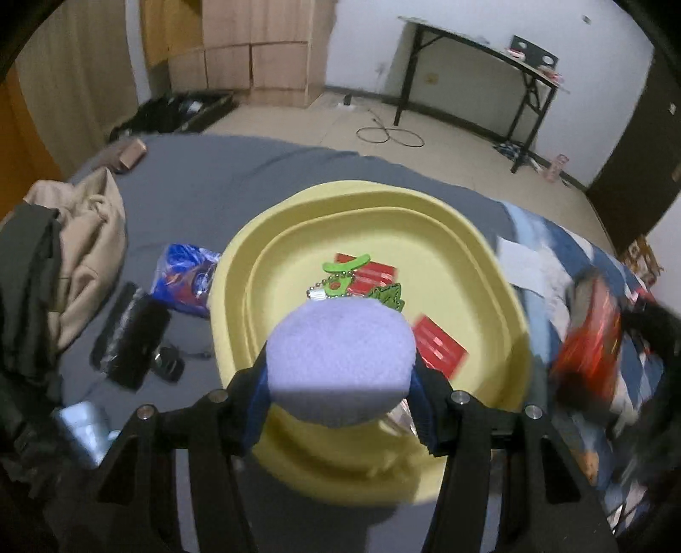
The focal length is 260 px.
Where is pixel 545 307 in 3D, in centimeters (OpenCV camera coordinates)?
(23.7, 3.0, 23.0)

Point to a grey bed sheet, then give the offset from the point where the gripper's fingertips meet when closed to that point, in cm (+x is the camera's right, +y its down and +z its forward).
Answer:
(204, 179), offset (-16.0, -15.8, 14.2)

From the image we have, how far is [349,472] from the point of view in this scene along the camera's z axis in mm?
139

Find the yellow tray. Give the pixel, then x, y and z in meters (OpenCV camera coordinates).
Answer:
(489,272), at (0.141, -0.008, 0.216)

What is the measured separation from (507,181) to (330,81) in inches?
53.88

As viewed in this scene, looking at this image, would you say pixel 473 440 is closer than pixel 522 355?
Yes

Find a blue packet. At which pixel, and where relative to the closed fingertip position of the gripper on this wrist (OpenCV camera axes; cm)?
(187, 277), offset (-12.6, -3.8, 6.6)

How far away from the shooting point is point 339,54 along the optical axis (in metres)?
1.306

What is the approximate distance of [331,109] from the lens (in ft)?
4.491

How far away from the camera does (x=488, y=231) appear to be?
27.6 cm

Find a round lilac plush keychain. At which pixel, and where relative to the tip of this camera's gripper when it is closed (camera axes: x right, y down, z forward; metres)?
[340,362], offset (0.001, -0.007, -0.042)

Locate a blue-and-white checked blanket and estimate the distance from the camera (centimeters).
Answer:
(560, 249), 27.2 centimeters

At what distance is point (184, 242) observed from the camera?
227 millimetres

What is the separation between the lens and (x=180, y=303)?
18.8cm

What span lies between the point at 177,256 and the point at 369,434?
0.211 metres

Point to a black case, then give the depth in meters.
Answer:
(131, 335), 0.150 meters

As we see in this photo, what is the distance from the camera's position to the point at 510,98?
120.2 centimetres

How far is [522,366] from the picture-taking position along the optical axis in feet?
0.574

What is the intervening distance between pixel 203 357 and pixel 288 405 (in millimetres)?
126

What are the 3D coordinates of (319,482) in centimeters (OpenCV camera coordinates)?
(-1.1, 12.2, 12.5)

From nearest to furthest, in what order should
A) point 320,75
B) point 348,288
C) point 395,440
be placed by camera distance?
point 395,440
point 348,288
point 320,75

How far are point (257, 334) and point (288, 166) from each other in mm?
208

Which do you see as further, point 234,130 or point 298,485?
point 234,130
